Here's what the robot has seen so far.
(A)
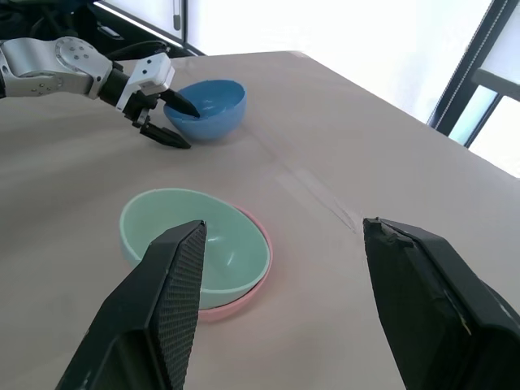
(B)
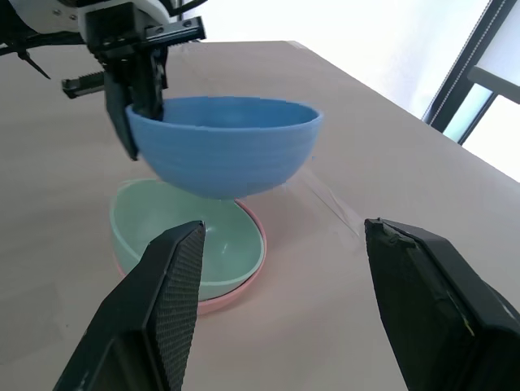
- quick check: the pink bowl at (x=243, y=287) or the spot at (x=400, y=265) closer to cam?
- The spot at (x=400, y=265)
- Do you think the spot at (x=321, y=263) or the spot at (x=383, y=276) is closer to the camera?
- The spot at (x=383, y=276)
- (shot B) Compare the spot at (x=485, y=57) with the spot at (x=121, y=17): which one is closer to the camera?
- The spot at (x=121, y=17)
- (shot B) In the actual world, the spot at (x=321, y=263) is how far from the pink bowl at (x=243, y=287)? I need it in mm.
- Roughly 105 mm
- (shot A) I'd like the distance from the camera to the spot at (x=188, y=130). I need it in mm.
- Roughly 482 mm
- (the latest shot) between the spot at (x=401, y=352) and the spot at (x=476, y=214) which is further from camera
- The spot at (x=476, y=214)
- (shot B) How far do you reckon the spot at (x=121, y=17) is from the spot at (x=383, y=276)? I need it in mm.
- Roughly 223 mm
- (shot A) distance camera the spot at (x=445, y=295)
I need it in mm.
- Roughly 62 mm
